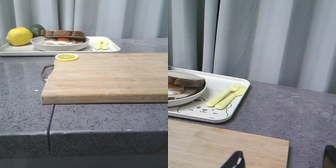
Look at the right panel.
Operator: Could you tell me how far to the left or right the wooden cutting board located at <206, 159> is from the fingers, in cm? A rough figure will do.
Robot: left 13
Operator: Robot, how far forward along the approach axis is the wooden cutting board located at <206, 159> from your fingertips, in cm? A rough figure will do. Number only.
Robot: 22
